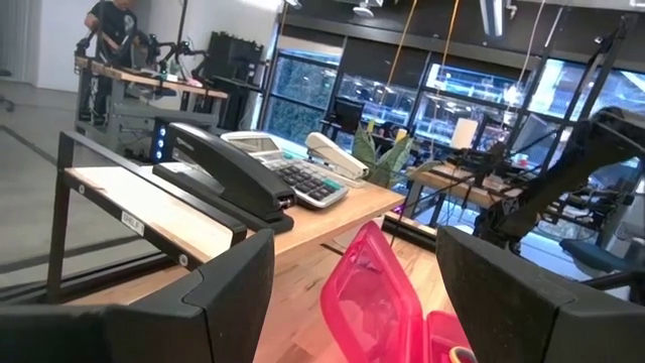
Which is nearest the camera out of the spot at pixel (307, 145) and the spot at pixel (510, 65)?
(A) the spot at pixel (510, 65) (B) the spot at pixel (307, 145)
B
Is the spot at pixel (412, 177) at less than 0.77 m from the camera?
(A) No (B) Yes
A
In this picture, how far from the camera is the spot at pixel (304, 57)?
(A) 6.6 m (B) 2.6 m (C) 4.1 m
C
Need depth of the spot at pixel (214, 74) from the camera.
(A) 3.3 m (B) 15.8 m (C) 7.3 m (D) 34.4 m
A
Can you tell me whether the spot at pixel (66, 299) or the spot at pixel (190, 26) is closer to the camera?
(A) the spot at pixel (190, 26) (B) the spot at pixel (66, 299)
B
How long would a straight line from the spot at pixel (412, 177) to the spot at pixel (66, 299) be?
(A) 1.7 m (B) 1.0 m (C) 3.0 m (D) 0.5 m
A
